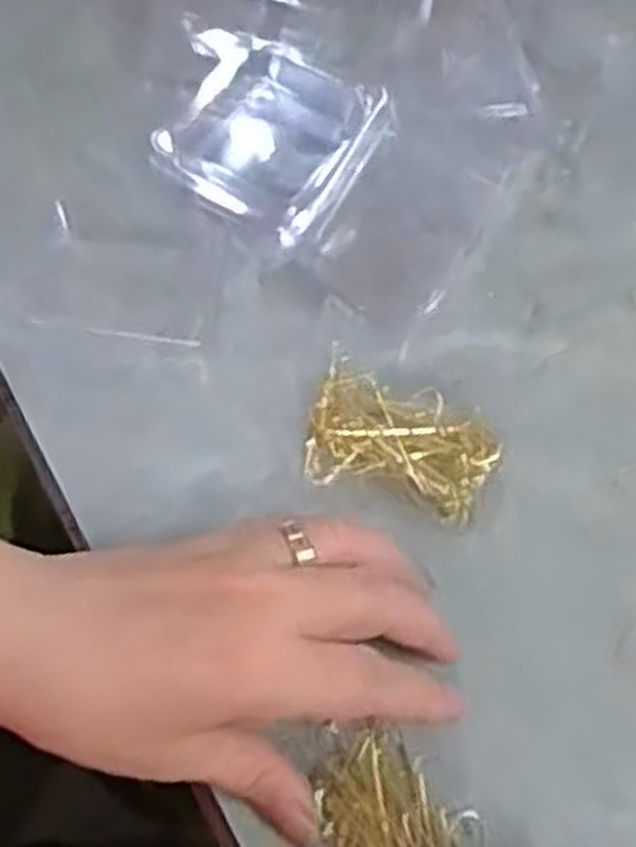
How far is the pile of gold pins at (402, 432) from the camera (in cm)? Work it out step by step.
Edges: (309, 410), (495, 472)
Physical size ≈ 7.4 cm
Size in the image = sqrt((495 - 309)^2 + (472 - 410)^2) = 196 px
Focal length ≈ 1040 px
Depth = focal length * physical size / size in the image = 1040 * 7.4 / 196 = 39.3 cm
